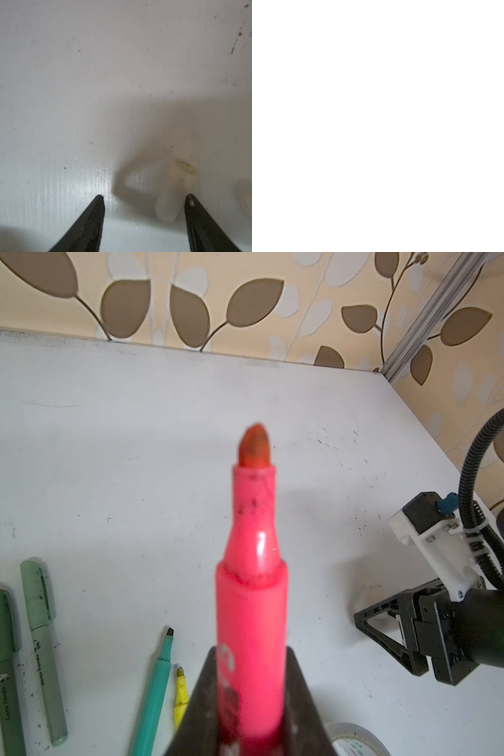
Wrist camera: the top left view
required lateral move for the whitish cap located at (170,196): right
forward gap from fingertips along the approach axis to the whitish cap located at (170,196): 0.6 cm
